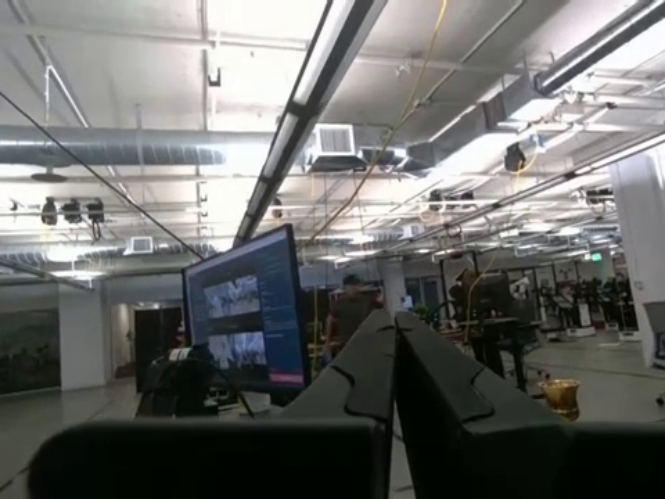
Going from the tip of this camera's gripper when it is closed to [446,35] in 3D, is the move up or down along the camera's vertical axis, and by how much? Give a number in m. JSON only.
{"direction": "up", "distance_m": 1.410}

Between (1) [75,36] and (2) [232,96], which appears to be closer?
(1) [75,36]

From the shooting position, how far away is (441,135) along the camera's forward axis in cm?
406.1

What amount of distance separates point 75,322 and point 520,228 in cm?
537.1

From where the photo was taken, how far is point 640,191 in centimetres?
438.6

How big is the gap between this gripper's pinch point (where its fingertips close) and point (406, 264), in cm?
536.8

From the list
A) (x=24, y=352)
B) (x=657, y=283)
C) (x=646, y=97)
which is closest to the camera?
(x=646, y=97)

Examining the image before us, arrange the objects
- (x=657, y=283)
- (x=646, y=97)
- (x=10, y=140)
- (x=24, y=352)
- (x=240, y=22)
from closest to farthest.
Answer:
(x=240, y=22)
(x=10, y=140)
(x=646, y=97)
(x=657, y=283)
(x=24, y=352)

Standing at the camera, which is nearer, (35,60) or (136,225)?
(35,60)

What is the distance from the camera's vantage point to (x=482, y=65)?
3.22 metres

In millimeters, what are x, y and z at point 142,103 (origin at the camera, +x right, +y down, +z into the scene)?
(-1387, -1067, 3326)

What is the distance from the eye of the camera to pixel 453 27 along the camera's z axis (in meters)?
2.80

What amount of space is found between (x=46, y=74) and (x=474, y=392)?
3.49 meters

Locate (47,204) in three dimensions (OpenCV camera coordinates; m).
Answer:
(-2.876, -0.456, 4.638)

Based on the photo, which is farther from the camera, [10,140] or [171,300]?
[171,300]

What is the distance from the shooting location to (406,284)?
17.667 ft

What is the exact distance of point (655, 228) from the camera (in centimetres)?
427.8

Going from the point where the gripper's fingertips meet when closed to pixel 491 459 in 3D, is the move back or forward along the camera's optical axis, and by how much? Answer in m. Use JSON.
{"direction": "back", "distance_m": 0.059}

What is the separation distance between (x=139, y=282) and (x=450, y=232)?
3.75 metres

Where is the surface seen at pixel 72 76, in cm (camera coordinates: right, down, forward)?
(-168.6, -112.2, 297.5)

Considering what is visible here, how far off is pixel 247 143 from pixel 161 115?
2.362 feet

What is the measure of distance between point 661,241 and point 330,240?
11.228 feet

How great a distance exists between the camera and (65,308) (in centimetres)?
521.6

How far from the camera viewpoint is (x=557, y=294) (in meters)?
5.30

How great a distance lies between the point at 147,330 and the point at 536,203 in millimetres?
4906

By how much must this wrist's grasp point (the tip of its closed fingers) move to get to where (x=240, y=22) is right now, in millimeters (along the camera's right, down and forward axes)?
(-551, -1343, 2533)

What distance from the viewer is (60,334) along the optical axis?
16.987 feet
